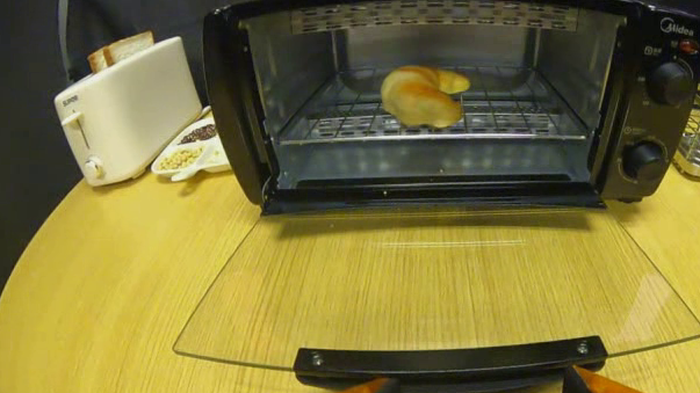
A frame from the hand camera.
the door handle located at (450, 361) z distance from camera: 14.8 centimeters
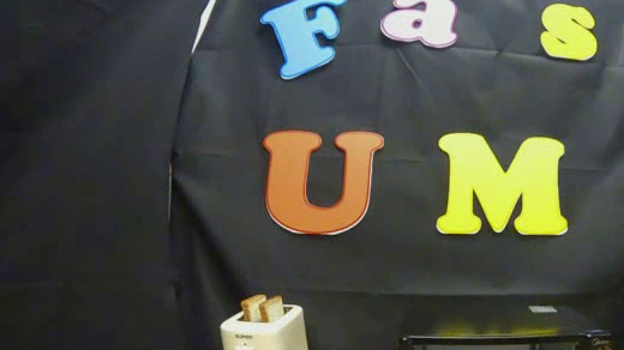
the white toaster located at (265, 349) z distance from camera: 60.8 centimeters
